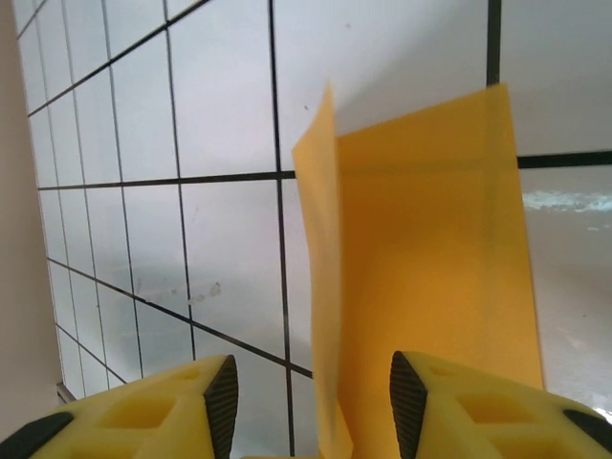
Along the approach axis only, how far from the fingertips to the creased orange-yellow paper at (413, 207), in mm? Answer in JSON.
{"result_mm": 62}
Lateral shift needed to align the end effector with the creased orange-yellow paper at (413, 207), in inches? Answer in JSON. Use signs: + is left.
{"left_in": -1.5}
